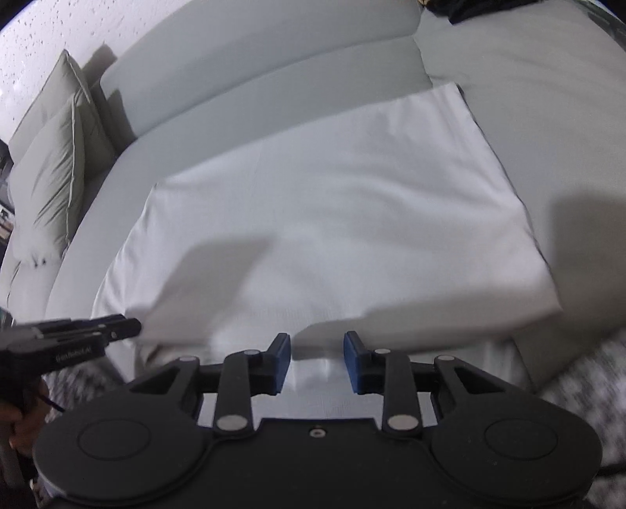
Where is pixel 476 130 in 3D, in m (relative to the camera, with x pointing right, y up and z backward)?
(0.130, 0.117, -0.194)

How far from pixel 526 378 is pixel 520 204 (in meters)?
0.110

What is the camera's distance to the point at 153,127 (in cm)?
65.1

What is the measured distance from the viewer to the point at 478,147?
0.188m

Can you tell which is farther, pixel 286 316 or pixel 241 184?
pixel 241 184

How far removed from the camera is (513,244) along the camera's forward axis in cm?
15.1

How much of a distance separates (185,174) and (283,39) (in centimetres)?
36.5

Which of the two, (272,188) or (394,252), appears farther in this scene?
(272,188)

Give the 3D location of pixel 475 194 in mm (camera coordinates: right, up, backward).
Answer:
(111, 55, -179)

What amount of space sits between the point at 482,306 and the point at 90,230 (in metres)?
0.689

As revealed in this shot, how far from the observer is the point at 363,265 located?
0.195m

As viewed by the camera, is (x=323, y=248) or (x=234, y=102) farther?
(x=234, y=102)

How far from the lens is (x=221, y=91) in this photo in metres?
0.549

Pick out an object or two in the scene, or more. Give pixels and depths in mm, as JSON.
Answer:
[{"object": "garment", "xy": [333, 204], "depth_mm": 233}]

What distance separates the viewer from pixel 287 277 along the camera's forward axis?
21.6cm

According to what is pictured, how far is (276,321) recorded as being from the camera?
0.202 m

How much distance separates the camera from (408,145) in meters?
0.232

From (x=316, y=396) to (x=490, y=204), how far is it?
174 mm
